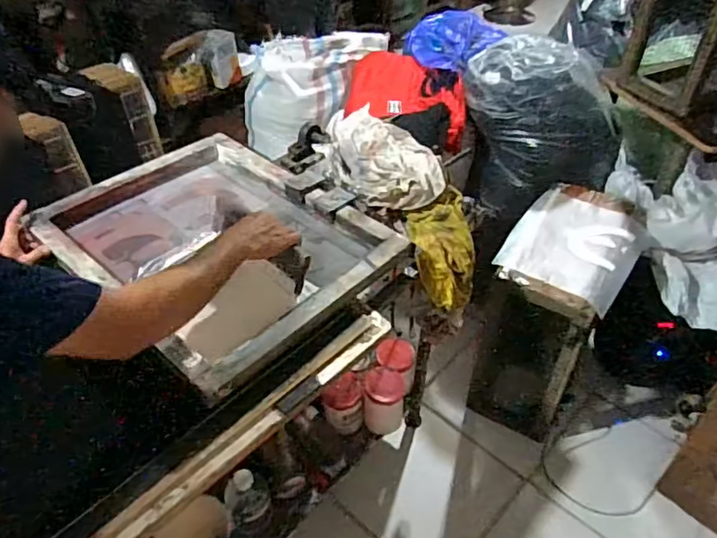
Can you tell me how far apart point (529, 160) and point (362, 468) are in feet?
3.37

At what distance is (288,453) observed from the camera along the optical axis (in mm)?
1333

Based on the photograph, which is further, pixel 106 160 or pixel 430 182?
pixel 106 160

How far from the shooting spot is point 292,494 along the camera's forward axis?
52.25 inches

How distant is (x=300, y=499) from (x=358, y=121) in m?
0.91

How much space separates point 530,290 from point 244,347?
751 millimetres

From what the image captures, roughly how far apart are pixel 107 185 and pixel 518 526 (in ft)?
4.24

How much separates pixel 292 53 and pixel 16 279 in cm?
169.5

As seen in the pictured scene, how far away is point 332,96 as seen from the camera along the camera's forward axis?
82.97 inches

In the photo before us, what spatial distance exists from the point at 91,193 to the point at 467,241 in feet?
2.56

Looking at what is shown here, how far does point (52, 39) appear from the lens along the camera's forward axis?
7.620 ft

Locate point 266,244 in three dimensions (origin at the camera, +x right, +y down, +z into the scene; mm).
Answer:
(-148, -39, 912)

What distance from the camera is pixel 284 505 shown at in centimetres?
131.3

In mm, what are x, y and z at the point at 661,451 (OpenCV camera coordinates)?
(854, 514, 1592)

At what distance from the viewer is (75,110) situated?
2164 millimetres

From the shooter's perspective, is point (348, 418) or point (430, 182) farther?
point (348, 418)

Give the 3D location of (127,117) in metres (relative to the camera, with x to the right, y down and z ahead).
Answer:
(-0.909, -0.597, 2.223)

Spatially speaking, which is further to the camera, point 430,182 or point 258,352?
point 430,182

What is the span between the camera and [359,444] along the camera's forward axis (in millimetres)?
1445

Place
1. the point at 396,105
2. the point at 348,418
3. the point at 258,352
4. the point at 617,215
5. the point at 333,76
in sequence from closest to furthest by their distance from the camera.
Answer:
the point at 258,352 → the point at 348,418 → the point at 617,215 → the point at 396,105 → the point at 333,76

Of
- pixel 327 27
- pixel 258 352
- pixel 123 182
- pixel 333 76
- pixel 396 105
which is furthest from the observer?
pixel 327 27

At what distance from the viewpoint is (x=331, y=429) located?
4.596ft

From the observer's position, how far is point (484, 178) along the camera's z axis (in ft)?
6.03
